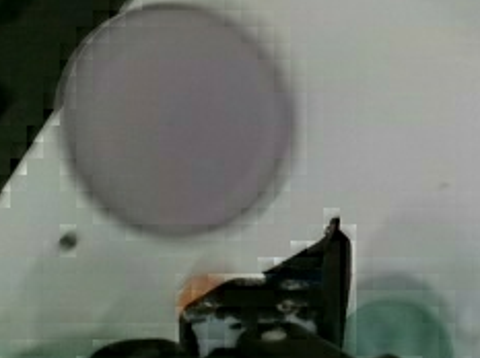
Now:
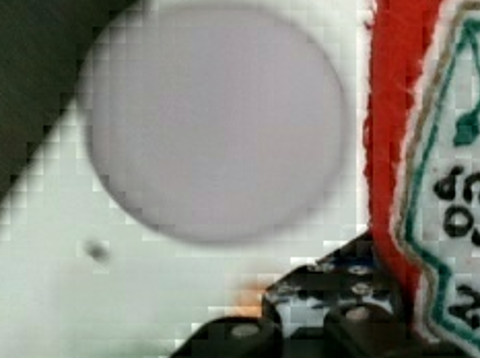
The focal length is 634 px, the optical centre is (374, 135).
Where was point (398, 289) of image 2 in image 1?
on the gripper
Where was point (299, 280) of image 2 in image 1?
on the gripper
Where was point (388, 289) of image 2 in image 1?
on the gripper
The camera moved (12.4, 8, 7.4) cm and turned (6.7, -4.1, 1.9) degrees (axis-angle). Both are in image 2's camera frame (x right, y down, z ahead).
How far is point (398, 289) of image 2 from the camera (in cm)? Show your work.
In image 1: it moves with the camera, so can't triangulate
Estimated depth: about 11.9 cm
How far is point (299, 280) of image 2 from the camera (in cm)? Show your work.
In image 1: it moves with the camera, so can't triangulate
Estimated depth: about 12.3 cm
